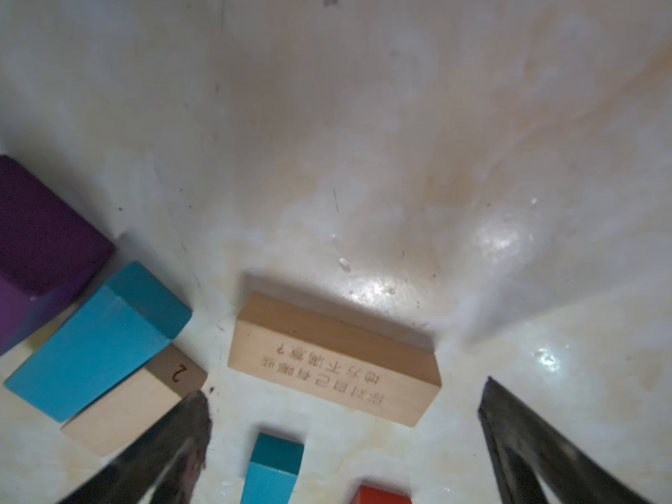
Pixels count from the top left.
If the picture loses rows of pixels from its top, does the engraved wood brick at <297, 349> outlast the purple block at <29, 253>?
yes
Suppose the frame were flipped horizontally; would the engraved wood brick at <297, 349> then be leftward of the purple block at <29, 253>?
yes
Should the camera pan left to bring the purple block at <29, 253> to the centre of the shot?
yes
